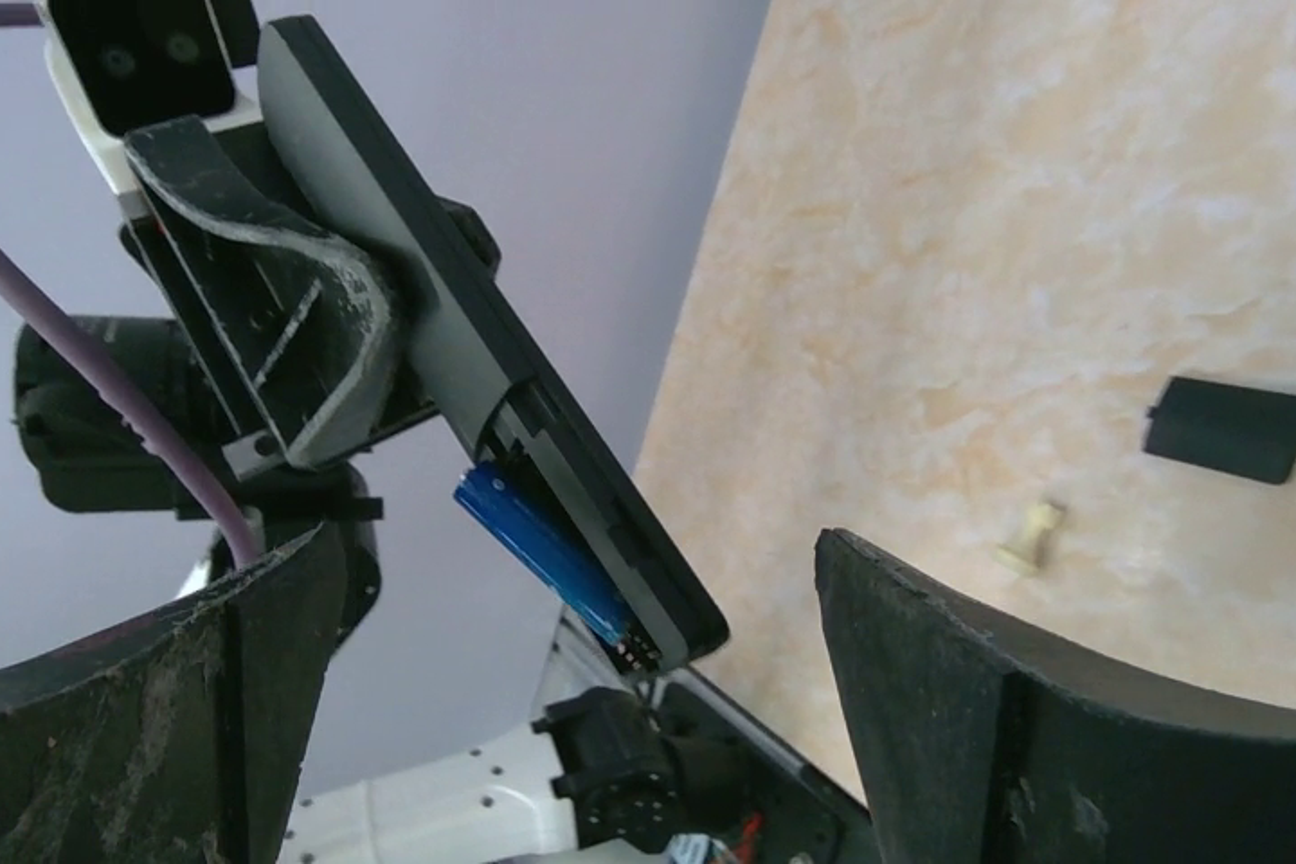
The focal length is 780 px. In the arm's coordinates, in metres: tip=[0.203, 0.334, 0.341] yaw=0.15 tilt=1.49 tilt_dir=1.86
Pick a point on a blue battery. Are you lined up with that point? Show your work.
Blue battery: at (558, 562)
Going straight down, the gripper lands at: (579, 544)
Error right in the picture: about 0.003 m
Error up in the picture: about -0.006 m
Picture right, in the arm's axes = (cos(yaw), sin(yaw)) = (cos(0.15), sin(0.15)) = (0.989, 0.149)
Picture up, in the arm's axes = (-sin(yaw), cos(yaw)) = (-0.149, 0.989)
Move = error right * picture right + error up * picture up = 0.003 * (0.989, 0.149) + (-0.006) * (-0.149, 0.989) = (0.004, -0.005) m
Goal = tip + move = (0.203, 0.334) + (0.004, -0.005) = (0.207, 0.329) m
Length of the move = sqrt(0.004^2 + (-0.005)^2) = 0.006 m
Lined up (within 0.02 m)? 0.006 < 0.02, so yes
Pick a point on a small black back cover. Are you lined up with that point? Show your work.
Small black back cover: at (1226, 427)
Going straight down, the gripper lands at: (579, 544)
Error right in the picture: about 0.016 m
Error up in the picture: about 0.118 m
Picture right, in the arm's axes = (cos(yaw), sin(yaw)) = (cos(0.15), sin(0.15)) = (0.989, 0.149)
Picture up, in the arm's axes = (-sin(yaw), cos(yaw)) = (-0.149, 0.989)
Move = error right * picture right + error up * picture up = 0.016 * (0.989, 0.149) + 0.118 * (-0.149, 0.989) = (-0.002, 0.119) m
Goal = tip + move = (0.203, 0.334) + (-0.002, 0.119) = (0.201, 0.453) m
Length of the move = sqrt((-0.002)^2 + 0.119^2) = 0.119 m
Lined up (within 0.02 m)? 0.119 >= 0.02, so no
